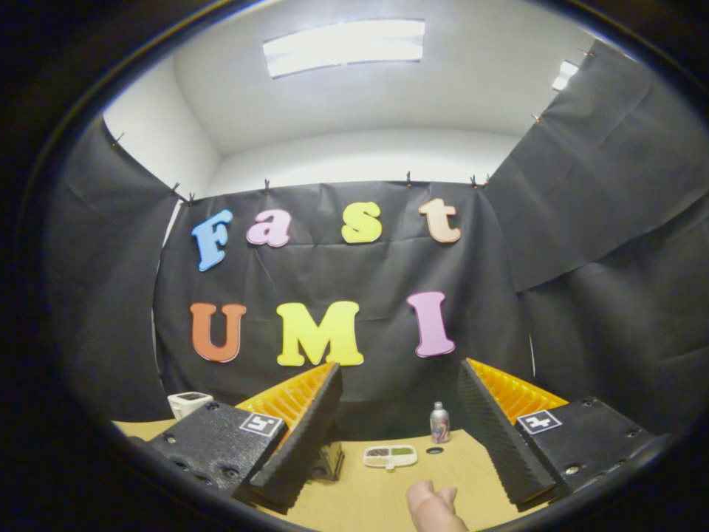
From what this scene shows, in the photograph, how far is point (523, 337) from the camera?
2.543 feet

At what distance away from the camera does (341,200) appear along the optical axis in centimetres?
127.7

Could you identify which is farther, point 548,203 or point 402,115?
point 402,115

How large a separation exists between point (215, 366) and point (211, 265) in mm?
544

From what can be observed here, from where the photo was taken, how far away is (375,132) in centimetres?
230.8

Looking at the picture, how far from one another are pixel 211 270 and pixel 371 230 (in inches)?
33.25

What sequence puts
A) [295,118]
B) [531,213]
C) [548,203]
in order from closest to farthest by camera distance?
[548,203] < [531,213] < [295,118]

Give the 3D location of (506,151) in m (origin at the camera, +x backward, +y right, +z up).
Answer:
(-2.049, 1.701, 1.574)

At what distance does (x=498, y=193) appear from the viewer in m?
1.072

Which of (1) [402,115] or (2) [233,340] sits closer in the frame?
(2) [233,340]

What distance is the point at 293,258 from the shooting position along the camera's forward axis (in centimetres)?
109.6

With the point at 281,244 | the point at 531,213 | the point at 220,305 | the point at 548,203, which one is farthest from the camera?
the point at 281,244

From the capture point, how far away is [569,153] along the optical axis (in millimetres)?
504

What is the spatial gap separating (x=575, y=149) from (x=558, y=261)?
0.508 metres

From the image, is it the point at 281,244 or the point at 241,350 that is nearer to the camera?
the point at 241,350

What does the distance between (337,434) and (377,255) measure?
0.898 meters

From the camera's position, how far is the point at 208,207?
1.213m

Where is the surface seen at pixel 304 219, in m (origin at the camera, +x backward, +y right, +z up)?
(-1.210, -0.267, 0.272)

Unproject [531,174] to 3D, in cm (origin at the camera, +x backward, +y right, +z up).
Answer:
(-77.5, 77.6, 49.1)

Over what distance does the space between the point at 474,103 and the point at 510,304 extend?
2496mm

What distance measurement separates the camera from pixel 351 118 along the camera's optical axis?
2.164 metres

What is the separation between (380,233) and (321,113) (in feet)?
6.586

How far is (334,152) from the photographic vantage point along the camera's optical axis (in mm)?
2155
